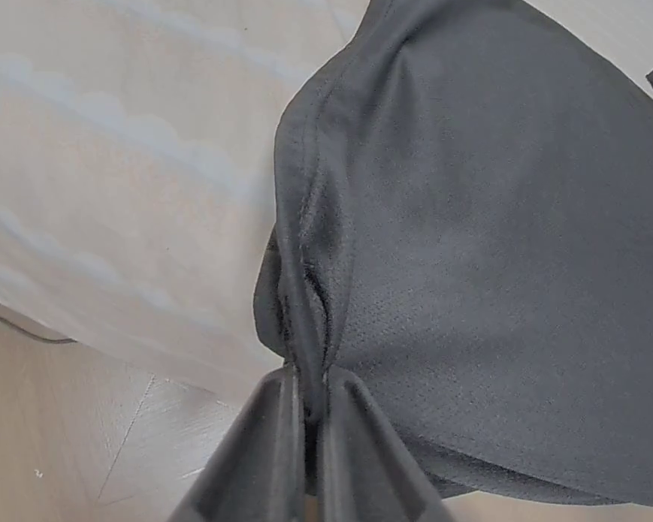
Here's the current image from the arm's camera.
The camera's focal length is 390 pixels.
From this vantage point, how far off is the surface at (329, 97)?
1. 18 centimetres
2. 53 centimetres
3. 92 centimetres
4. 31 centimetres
1. 18 centimetres

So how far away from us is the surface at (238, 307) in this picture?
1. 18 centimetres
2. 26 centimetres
1. 18 centimetres

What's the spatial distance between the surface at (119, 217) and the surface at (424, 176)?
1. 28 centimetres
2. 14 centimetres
2. 14 centimetres

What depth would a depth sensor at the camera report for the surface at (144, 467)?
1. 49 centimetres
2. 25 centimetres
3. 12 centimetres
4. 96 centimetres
1. 49 centimetres

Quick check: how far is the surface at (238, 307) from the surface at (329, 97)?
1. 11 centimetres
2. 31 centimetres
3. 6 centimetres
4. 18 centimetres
1. 11 centimetres

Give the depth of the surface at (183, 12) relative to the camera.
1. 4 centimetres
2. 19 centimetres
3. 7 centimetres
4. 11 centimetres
2. 19 centimetres

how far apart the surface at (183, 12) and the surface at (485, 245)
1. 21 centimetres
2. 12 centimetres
1. 21 centimetres

